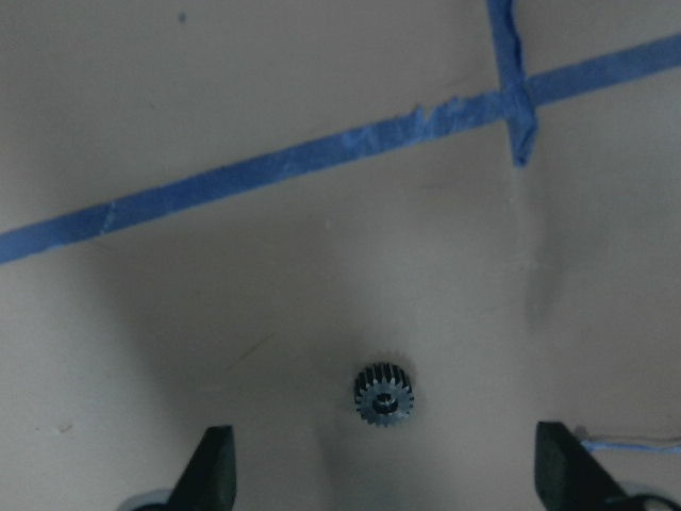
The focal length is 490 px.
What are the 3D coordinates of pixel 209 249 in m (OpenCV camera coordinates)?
(-0.046, -0.003, 0.170)

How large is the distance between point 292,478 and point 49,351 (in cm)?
10.6

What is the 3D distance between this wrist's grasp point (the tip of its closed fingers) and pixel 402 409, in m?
0.025

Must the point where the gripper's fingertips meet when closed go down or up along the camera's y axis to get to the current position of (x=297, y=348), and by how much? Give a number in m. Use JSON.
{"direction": "up", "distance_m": 0.024}

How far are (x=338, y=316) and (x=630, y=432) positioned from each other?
131mm

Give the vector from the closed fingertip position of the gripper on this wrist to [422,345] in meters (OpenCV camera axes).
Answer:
(0.017, -0.025, 0.025)

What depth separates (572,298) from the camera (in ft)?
0.592

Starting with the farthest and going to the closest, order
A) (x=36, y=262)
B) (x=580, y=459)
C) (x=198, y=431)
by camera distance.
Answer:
(x=198, y=431) > (x=36, y=262) > (x=580, y=459)

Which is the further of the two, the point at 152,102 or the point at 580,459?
the point at 152,102

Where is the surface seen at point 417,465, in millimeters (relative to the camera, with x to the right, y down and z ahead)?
(31, 86, 203)

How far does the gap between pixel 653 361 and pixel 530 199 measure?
0.279 ft

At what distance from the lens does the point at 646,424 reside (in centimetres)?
20.0

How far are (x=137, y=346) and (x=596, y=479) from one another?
15.1cm

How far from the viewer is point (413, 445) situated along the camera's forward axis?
19.9 centimetres

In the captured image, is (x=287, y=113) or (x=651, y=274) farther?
(x=651, y=274)

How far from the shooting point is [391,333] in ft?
0.600

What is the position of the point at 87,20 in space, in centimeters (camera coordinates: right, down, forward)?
(-7.6, -7.1, 14.7)

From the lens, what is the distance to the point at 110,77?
15.2cm

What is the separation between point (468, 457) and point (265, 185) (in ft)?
0.447

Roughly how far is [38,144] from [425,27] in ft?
0.417

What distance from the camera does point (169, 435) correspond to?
194 mm

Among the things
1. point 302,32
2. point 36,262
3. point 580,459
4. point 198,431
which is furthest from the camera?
point 198,431

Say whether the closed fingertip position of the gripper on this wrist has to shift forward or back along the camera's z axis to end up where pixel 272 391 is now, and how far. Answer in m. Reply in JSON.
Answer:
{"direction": "forward", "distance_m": 0.029}

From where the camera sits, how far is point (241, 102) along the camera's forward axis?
15.5 cm

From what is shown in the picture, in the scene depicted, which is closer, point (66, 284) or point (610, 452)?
point (66, 284)

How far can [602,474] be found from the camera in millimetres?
114

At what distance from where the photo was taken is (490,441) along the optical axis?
0.200 m
